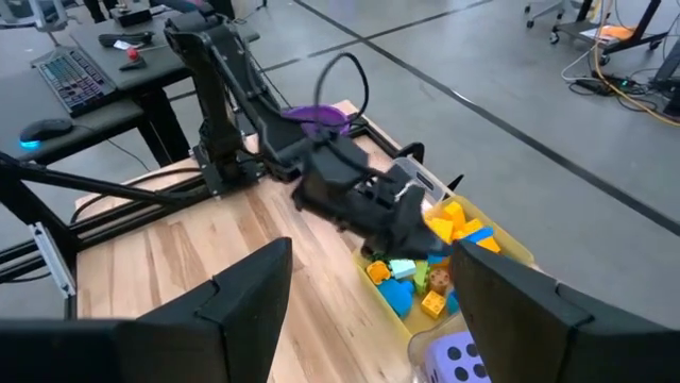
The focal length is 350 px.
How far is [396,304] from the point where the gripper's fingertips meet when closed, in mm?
488

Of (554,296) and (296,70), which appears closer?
(554,296)

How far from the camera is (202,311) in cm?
6.1

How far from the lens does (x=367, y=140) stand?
3.026 ft

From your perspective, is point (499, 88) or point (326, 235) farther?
point (499, 88)

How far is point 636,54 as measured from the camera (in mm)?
2936

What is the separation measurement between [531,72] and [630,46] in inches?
32.57

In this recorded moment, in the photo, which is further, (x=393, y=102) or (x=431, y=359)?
(x=393, y=102)

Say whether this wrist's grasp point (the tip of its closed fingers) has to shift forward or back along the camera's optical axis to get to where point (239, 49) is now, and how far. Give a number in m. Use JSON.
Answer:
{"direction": "forward", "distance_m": 0.354}

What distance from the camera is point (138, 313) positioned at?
616 mm

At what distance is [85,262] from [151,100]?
529mm

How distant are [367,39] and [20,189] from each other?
135.24 inches

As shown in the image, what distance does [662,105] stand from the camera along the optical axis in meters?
2.414

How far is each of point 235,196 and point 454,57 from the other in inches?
115.46

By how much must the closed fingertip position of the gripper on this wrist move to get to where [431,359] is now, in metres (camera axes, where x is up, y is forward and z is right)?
(-0.203, 0.348, 0.112)

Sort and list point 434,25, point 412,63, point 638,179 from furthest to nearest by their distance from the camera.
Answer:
point 434,25
point 412,63
point 638,179

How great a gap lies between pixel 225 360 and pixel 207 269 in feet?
2.189

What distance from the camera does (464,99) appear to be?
2.650 m

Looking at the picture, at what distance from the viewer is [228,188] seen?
2.651 feet

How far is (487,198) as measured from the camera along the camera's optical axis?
6.349ft

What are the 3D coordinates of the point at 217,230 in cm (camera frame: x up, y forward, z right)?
(-8.0, 74.0, -26.4)

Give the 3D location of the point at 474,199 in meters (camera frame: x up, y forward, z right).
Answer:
(-0.037, 1.930, 0.754)

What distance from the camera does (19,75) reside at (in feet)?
3.897

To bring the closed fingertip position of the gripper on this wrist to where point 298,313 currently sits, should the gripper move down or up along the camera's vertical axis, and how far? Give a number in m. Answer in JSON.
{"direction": "down", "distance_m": 0.190}

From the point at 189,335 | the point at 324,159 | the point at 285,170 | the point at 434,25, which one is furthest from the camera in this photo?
the point at 434,25

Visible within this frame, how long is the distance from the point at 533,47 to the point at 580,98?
0.890m

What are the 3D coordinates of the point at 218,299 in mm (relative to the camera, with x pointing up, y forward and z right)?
(-20, 65, -23)
